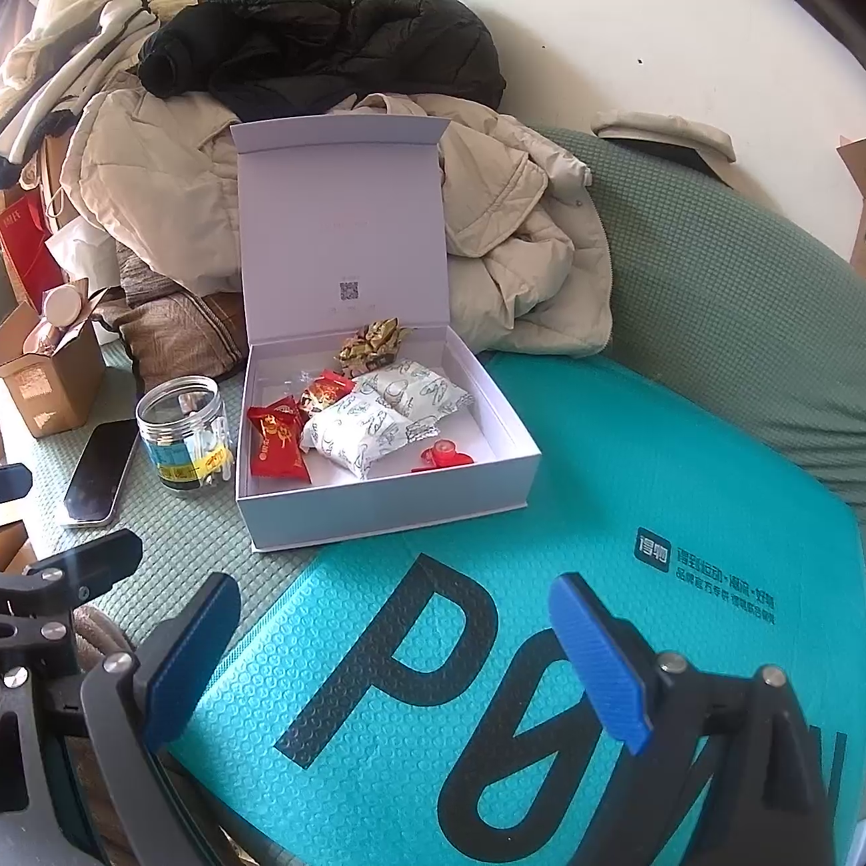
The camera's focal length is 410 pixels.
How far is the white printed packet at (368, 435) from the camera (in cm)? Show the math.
True span: about 6.2 cm
Endpoints: (351, 471), (384, 403)
Span in the image = sqrt((384 - 351)^2 + (471 - 403)^2) = 76 px
Distance from the camera = focal length * true span / span in the image = 410 * 6.2 / 76 = 33.4 cm
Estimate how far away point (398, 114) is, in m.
0.303
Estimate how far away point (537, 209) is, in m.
0.452
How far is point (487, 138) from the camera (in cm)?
42.2
